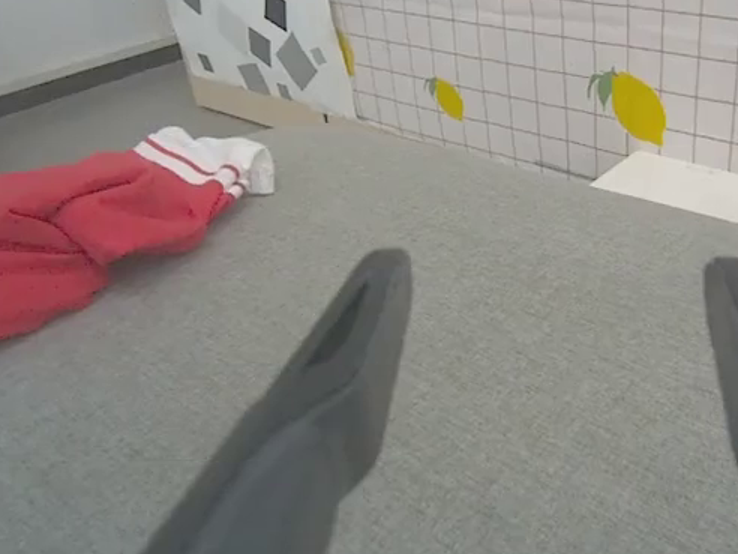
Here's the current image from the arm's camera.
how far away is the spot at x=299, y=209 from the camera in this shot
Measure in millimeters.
434

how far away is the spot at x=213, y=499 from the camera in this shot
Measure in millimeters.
73

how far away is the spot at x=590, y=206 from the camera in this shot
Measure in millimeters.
392

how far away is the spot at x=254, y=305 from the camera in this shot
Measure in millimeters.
351

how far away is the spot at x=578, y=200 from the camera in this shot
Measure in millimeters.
401

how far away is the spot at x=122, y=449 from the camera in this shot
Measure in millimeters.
291

